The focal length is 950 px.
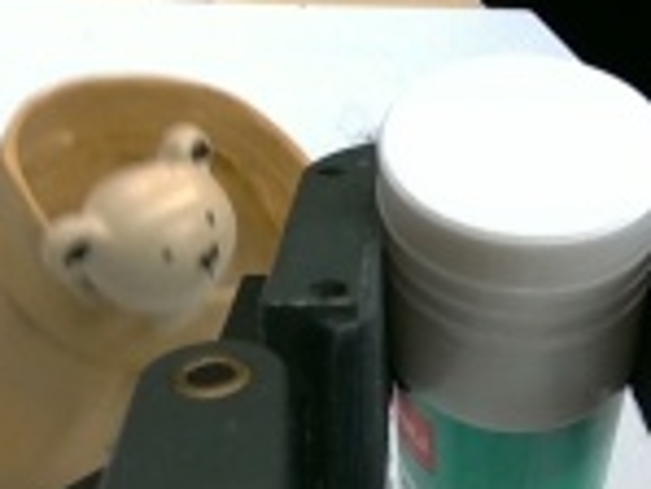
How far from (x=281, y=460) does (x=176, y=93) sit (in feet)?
0.593

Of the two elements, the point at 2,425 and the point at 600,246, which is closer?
the point at 600,246

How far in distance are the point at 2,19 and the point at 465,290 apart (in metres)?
0.304

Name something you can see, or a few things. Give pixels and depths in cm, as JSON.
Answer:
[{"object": "glue stick", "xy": [517, 355], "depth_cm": 8.8}]

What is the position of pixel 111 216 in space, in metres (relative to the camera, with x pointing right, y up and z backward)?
(-0.036, 0.005, -0.167)

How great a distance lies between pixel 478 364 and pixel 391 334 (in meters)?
0.010

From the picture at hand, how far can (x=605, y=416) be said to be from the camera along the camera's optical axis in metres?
0.098

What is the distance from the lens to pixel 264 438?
6.6cm

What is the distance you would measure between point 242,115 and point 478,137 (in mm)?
157

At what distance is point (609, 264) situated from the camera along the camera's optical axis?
8.2 cm

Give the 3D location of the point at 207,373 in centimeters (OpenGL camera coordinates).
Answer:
(-0.9, -1.0, -7.5)

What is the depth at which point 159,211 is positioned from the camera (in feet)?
0.554

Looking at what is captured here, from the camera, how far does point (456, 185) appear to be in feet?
0.274

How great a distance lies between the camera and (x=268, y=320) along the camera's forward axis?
8.0cm

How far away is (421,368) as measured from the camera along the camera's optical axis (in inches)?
3.70

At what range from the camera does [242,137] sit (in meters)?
0.241

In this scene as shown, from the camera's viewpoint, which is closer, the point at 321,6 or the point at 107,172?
the point at 107,172

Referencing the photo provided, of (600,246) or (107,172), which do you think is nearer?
(600,246)
